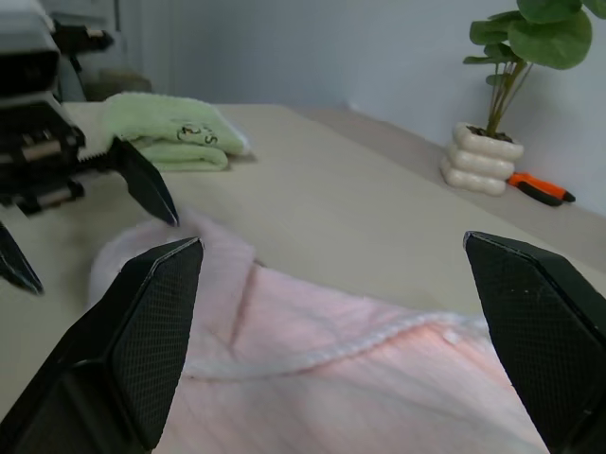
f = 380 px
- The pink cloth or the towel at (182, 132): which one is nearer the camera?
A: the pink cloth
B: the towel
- A
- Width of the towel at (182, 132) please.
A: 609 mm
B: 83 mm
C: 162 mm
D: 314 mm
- C
